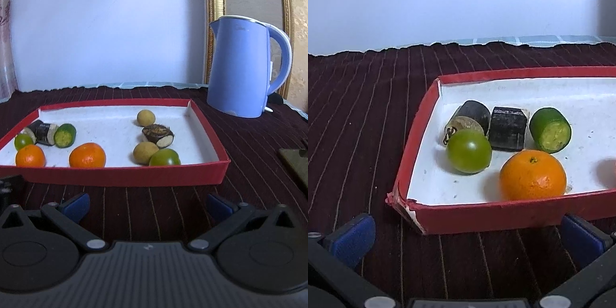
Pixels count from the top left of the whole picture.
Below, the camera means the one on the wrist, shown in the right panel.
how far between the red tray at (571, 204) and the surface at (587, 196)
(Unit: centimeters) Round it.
Around 1 cm.
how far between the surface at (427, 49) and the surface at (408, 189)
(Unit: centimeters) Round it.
Around 43 cm.
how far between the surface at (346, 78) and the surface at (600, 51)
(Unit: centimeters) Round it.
Around 45 cm.
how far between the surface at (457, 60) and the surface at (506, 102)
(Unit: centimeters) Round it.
Around 20 cm.
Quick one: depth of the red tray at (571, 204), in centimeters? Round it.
Around 16 cm.
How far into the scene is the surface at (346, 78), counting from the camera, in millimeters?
Around 479 mm.
